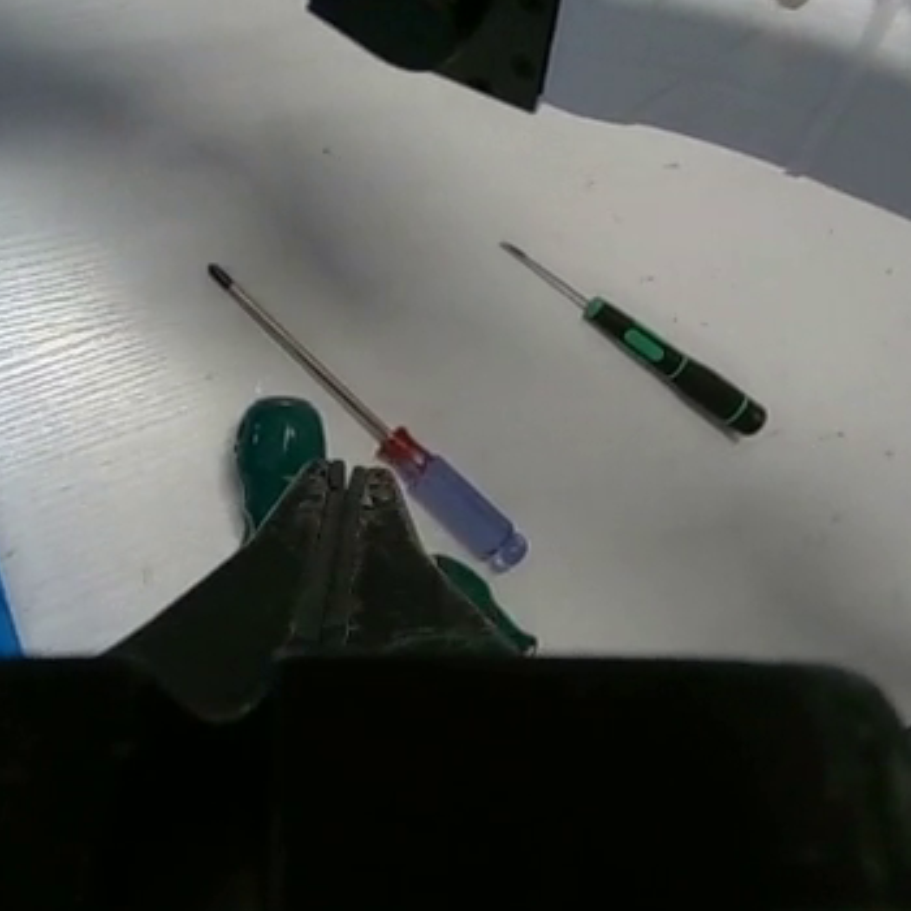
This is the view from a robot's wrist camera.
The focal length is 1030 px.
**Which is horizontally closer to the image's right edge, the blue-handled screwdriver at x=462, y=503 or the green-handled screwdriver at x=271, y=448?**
the blue-handled screwdriver

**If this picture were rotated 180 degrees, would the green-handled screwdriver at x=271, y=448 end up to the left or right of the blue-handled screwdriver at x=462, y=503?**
right

